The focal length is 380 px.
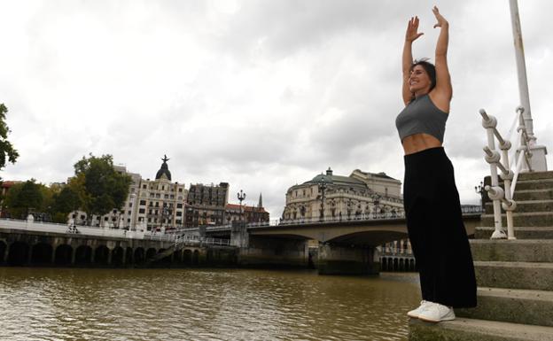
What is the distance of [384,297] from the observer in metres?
20.5

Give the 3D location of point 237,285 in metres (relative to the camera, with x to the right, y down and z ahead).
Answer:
(-2.38, 6.97, 22.89)

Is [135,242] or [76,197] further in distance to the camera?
[76,197]

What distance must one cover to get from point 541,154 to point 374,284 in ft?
78.3

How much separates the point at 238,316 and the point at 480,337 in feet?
33.1

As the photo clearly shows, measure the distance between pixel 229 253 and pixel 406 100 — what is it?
1826 inches

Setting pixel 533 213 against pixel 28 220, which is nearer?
pixel 533 213

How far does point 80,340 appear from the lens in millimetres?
7957

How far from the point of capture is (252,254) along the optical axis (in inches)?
2023

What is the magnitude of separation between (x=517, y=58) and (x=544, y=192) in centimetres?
498

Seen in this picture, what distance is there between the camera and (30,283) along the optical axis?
17.9 metres

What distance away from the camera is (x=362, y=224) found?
41031mm

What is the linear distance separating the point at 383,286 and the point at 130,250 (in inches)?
958

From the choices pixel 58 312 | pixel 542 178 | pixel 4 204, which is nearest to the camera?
pixel 542 178

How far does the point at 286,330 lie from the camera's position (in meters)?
10.0

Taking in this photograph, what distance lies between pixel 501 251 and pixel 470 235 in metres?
34.0

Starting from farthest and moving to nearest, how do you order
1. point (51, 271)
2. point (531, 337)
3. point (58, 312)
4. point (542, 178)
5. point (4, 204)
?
point (4, 204) > point (51, 271) > point (58, 312) > point (542, 178) > point (531, 337)

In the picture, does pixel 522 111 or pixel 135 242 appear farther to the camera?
pixel 135 242

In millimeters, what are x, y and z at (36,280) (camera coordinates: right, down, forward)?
(-12447, 5706, 19656)

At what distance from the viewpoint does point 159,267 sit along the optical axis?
38.0 metres

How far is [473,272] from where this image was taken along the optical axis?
296 centimetres

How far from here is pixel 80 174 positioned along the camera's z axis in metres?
54.0

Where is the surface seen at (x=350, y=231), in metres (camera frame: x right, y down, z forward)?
(8.26, 6.83, 42.28)
